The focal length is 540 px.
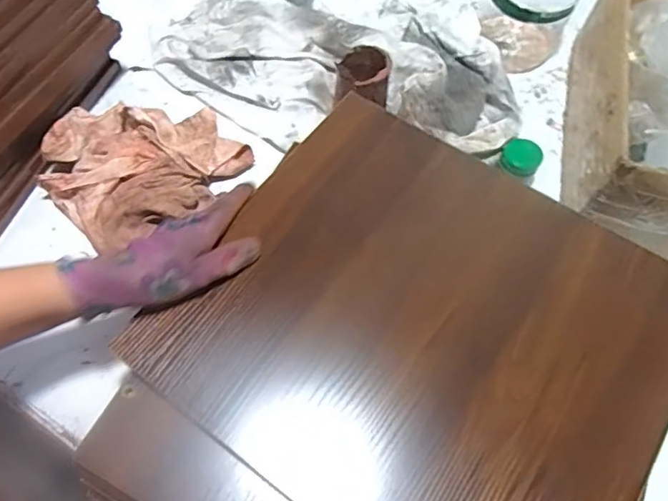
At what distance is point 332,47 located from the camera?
689 millimetres

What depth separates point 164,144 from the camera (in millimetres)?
569

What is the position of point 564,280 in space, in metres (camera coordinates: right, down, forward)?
(0.191, 0.026, 0.469)

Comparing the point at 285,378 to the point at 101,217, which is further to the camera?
the point at 101,217

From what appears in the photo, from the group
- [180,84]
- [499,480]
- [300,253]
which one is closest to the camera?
[499,480]

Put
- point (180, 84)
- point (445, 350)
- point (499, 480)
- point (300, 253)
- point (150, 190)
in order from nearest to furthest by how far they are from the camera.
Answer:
point (499, 480) < point (445, 350) < point (300, 253) < point (150, 190) < point (180, 84)

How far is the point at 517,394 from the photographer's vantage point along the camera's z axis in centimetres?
41.7

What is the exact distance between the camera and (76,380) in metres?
0.490

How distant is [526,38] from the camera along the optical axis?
0.728m

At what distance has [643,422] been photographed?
415 millimetres

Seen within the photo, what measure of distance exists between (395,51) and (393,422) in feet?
1.430

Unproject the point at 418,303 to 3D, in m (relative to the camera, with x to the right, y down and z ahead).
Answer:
(0.068, 0.044, 0.450)

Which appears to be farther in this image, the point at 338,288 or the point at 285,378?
the point at 338,288

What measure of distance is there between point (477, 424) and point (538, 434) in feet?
0.145

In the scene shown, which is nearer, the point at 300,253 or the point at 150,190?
the point at 300,253

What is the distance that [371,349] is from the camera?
432 millimetres

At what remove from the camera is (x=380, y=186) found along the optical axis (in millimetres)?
504

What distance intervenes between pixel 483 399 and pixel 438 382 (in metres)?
0.035

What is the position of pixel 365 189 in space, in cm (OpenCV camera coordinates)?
(2.8, -5.5, 50.2)

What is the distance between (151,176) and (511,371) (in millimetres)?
385

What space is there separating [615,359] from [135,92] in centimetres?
61.0

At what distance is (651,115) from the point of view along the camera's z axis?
0.548m

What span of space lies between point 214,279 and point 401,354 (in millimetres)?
161
